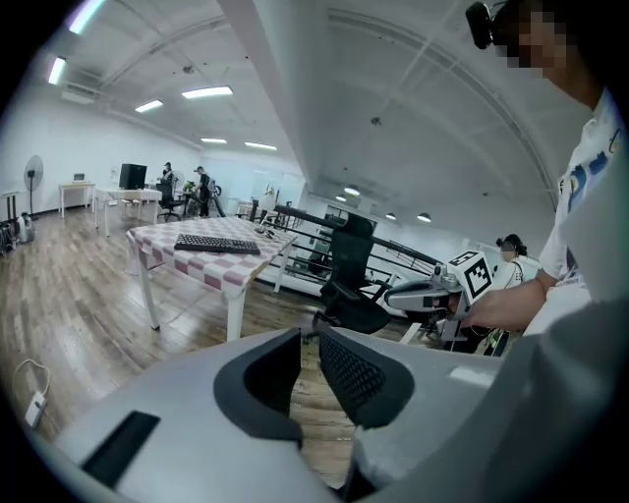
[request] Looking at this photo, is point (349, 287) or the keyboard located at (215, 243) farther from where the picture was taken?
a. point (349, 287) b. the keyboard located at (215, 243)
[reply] a
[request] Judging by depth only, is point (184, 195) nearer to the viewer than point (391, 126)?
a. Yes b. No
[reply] b
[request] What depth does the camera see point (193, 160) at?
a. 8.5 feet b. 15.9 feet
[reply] b
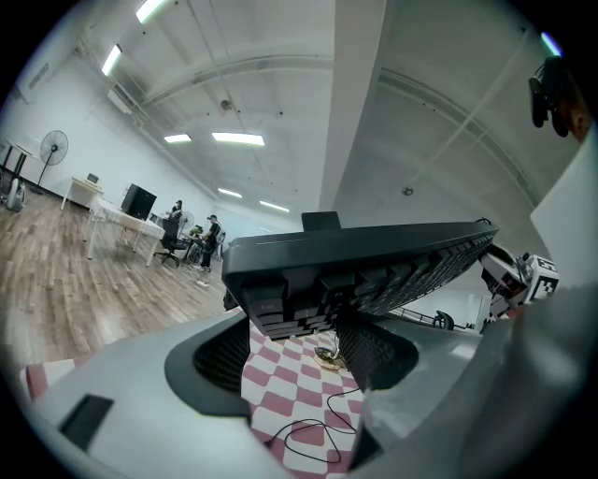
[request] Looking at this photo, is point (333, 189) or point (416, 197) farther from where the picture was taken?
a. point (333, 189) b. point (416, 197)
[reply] b
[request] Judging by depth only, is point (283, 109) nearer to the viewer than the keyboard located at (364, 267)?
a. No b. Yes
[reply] a
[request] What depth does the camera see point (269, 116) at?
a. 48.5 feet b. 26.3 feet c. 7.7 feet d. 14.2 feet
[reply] c
